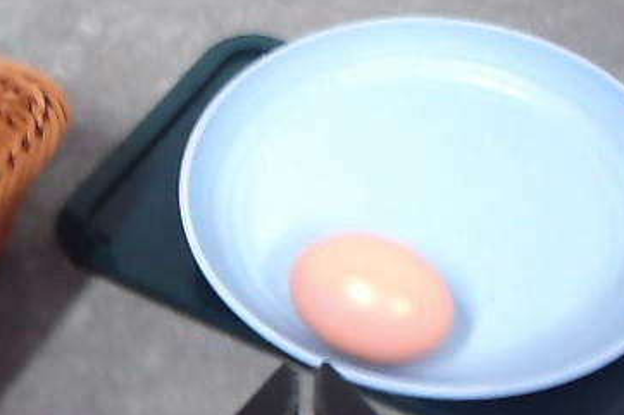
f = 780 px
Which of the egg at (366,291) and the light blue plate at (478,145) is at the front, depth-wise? egg
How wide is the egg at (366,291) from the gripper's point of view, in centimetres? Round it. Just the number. 6
